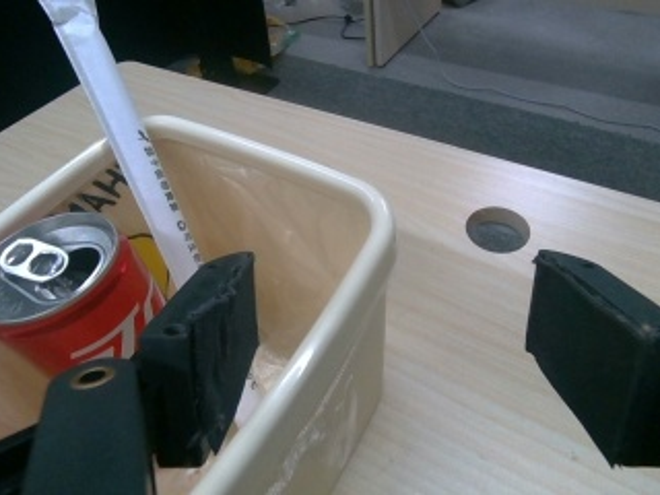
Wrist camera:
### Who's farther from the camera here, the can near 60,289 or the spot at 300,87? Don't guess: give skip if it isn't shown.
It's the spot at 300,87.

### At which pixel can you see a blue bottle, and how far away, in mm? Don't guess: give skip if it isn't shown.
skip

### Give me the depth of the spot at 229,29. No need to be exact.
The camera is 1533 millimetres from the spot at 229,29.

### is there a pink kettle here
Nope.

### In three-dimensional space, how far apart are the spot at 234,153 and the spot at 73,199? No need to be exact.
That's roughly 79 millimetres.

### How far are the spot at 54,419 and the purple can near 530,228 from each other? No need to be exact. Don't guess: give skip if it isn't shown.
skip

